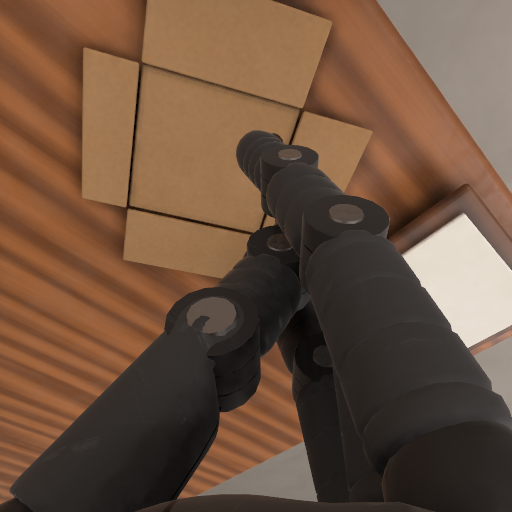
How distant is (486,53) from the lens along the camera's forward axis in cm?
103.3

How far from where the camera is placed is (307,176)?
0.09 m

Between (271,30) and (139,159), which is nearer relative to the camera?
(271,30)

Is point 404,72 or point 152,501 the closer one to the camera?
point 152,501

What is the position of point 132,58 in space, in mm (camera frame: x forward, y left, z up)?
(315, 102, 163)

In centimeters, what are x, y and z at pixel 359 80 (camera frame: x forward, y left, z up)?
(33.1, -9.0, 15.3)

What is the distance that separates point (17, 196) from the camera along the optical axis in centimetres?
38.9

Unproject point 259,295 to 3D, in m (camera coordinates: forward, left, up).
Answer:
(0.092, -0.001, -0.010)

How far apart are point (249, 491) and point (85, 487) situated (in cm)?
317.0

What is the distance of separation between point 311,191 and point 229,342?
3.8 centimetres

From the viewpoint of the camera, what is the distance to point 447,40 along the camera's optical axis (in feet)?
3.32

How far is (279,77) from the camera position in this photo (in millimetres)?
318

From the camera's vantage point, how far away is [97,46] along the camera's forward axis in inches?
12.15

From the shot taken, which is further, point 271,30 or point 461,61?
point 461,61

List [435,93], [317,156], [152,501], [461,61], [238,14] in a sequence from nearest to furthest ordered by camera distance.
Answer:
[152,501]
[317,156]
[238,14]
[435,93]
[461,61]

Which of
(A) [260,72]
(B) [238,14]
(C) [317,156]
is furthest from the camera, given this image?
(A) [260,72]

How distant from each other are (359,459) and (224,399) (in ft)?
0.11

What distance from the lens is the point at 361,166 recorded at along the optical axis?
381 mm

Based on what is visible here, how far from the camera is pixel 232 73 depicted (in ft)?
1.03

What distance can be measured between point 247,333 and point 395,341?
36 mm

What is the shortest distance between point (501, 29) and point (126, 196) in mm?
1126

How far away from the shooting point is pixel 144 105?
33.2 cm

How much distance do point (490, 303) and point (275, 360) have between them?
0.29 m
